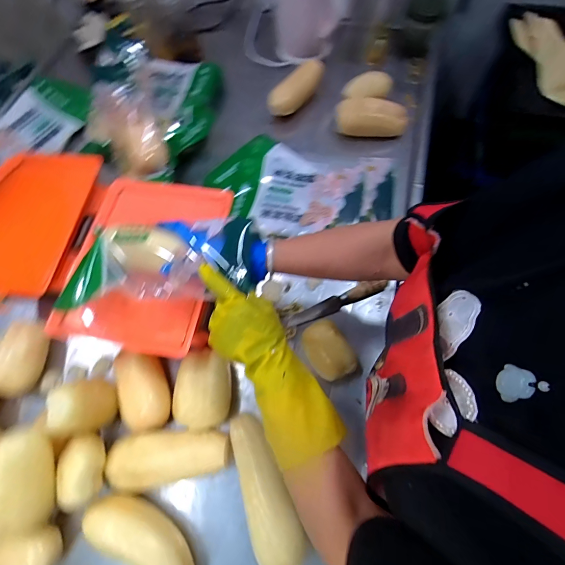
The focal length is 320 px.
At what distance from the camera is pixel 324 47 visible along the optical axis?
0.82 m

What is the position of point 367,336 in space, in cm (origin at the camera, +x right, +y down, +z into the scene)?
(15.9, 10.1, 60.1)

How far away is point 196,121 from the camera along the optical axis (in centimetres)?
70.6

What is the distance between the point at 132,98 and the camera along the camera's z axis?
62.3cm

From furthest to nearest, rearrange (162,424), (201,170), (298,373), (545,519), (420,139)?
(201,170) > (420,139) > (162,424) > (298,373) > (545,519)

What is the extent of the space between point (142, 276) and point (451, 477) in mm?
452

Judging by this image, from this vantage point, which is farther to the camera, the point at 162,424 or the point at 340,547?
the point at 162,424

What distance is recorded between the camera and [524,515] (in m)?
0.16

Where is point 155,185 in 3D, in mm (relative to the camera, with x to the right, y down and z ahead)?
(-227, -175, 578)

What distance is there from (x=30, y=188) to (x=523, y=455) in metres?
0.73

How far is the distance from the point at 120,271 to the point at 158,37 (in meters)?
0.69

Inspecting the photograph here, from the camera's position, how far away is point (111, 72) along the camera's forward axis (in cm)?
60.5

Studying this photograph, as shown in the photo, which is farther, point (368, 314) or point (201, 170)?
point (201, 170)

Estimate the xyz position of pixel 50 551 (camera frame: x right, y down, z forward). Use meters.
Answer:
(-0.330, 0.383, 0.464)

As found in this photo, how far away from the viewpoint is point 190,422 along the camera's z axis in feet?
1.64

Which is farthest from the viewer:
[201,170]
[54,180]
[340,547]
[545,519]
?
[201,170]

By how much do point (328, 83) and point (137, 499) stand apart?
37.59 inches

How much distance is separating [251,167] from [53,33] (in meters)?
1.03

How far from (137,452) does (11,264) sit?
389mm

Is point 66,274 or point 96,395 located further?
point 66,274

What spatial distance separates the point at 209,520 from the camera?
504mm

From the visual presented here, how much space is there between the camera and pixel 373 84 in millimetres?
716

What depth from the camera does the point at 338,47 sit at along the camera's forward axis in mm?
797
